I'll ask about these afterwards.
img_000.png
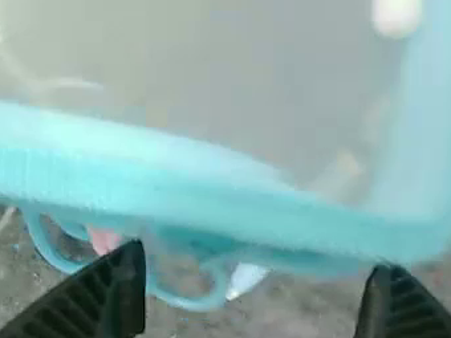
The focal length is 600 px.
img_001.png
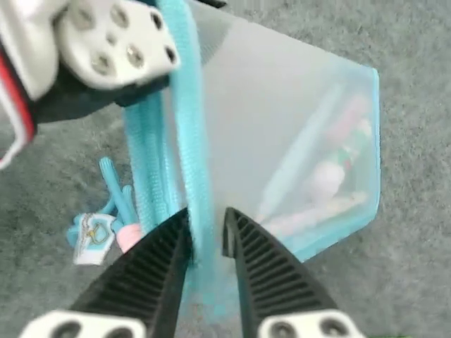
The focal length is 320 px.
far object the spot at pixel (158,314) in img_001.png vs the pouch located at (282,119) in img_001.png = the pouch located at (282,119) in img_001.png
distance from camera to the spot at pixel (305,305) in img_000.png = 24.2 cm
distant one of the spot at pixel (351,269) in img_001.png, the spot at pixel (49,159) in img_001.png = the spot at pixel (351,269) in img_001.png
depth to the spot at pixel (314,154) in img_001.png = 22.7 cm
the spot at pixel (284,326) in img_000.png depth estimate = 24.5 cm
